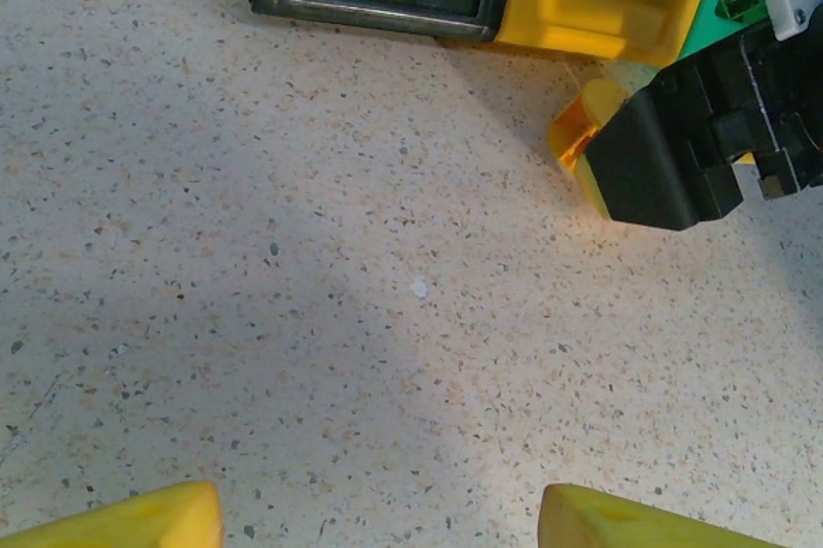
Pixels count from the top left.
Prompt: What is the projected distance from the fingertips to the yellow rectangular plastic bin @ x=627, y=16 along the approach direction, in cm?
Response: 26.4

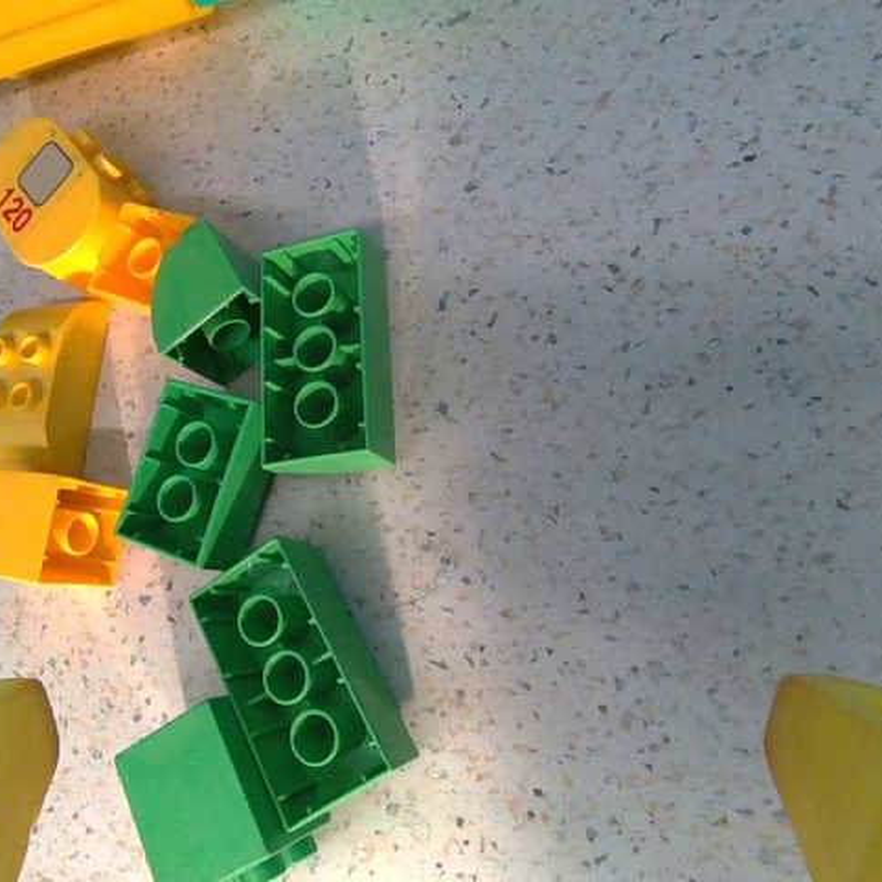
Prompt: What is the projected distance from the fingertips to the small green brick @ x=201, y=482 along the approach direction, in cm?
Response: 10.9

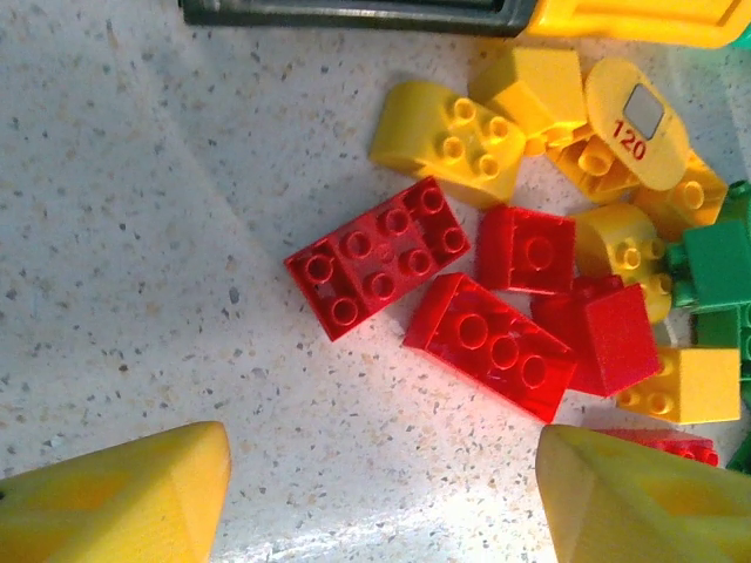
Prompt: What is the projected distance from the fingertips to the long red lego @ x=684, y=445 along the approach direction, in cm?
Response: 8.6

